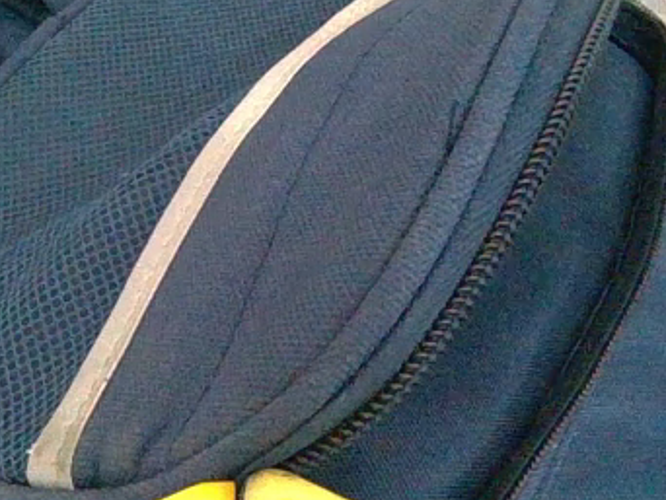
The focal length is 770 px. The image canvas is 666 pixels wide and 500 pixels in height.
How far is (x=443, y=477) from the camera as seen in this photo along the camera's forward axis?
129 millimetres

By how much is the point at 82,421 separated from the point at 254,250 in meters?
0.035

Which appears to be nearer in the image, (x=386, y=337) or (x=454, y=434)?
(x=386, y=337)

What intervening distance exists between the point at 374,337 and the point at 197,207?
38mm

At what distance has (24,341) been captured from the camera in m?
0.117

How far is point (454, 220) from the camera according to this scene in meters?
0.104

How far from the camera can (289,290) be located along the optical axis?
0.107 m

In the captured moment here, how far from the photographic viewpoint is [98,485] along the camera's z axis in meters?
0.102

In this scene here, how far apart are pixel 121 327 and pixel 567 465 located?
0.079 m

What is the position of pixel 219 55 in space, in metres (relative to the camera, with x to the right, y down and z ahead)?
(-0.026, -0.044, 0.171)

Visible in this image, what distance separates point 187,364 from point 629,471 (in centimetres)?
8.4

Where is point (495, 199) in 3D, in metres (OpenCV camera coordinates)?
(0.022, -0.007, 0.106)

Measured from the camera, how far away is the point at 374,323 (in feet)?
0.321

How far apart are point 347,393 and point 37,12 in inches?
6.57

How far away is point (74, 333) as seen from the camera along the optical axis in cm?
11.5

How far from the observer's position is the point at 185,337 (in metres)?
0.109

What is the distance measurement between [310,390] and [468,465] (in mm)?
48

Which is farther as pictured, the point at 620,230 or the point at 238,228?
the point at 620,230

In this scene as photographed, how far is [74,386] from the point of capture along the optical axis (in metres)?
0.110

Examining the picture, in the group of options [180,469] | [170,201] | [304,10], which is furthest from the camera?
[304,10]

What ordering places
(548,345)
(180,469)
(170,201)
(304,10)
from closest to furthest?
1. (180,469)
2. (170,201)
3. (548,345)
4. (304,10)

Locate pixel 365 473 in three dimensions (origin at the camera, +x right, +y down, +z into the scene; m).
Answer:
(0.005, 0.036, 0.124)
